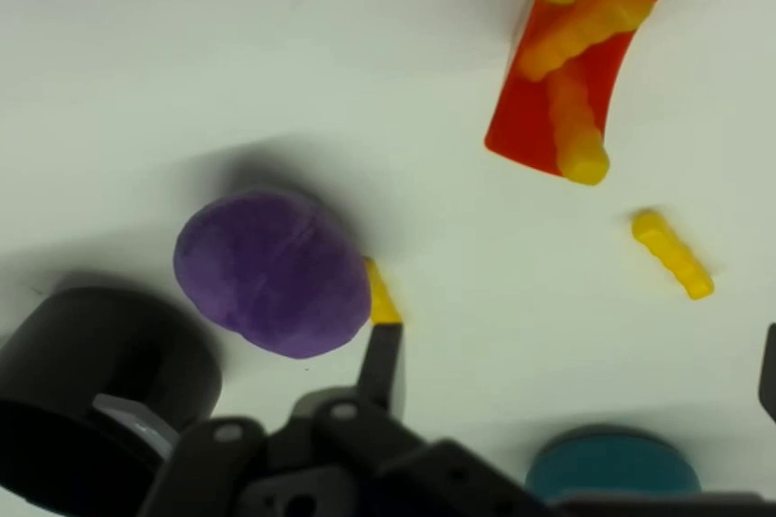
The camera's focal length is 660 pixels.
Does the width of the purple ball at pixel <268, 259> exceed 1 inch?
Yes.
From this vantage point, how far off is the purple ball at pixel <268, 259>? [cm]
26.6 centimetres.
